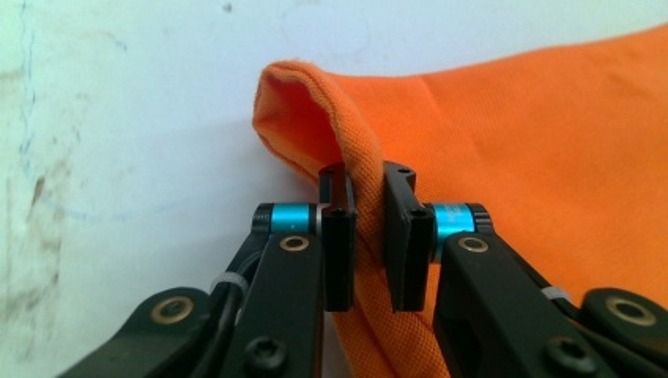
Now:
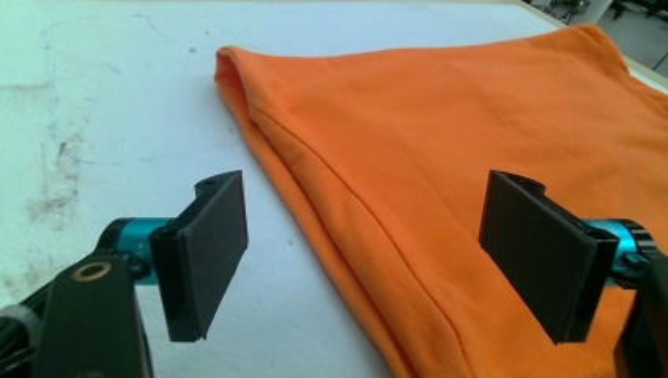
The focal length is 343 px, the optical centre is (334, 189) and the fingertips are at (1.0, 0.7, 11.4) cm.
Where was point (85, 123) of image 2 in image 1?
[75, 140]
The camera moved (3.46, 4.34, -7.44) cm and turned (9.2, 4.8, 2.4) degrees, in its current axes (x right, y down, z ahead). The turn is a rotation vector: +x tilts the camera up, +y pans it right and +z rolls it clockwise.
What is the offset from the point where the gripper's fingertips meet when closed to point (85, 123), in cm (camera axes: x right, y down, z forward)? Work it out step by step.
In image 1: (75, 140)
Lens distortion: small
Corrected for the turn = (75, 140) rotated by (-9.2, -4.8, -2.4) degrees = (28, 206)
Shift in y = 206 − 123 = 83 px
Pixels from centre = 206 − 189 = 17 px
Depth = (focal length × move down − pixels from centre × move ahead) / shift = (343 × 4.34 − 17 × (-7.44)) / 83 = (1488.62 − (-126.48)) / 83 = 1615.1 / 83 = 19.5 cm
Right of the camera ≈ -14.3 cm
Down from the camera ≈ -3.8 cm
From the fingertips = (right, down, depth) − fingertips = (-14.3, -3.8, 19.5) − (1.0, 0.7, 11.4) = (-15.3, -4.5, 8.1) cm
Between the fingers? no
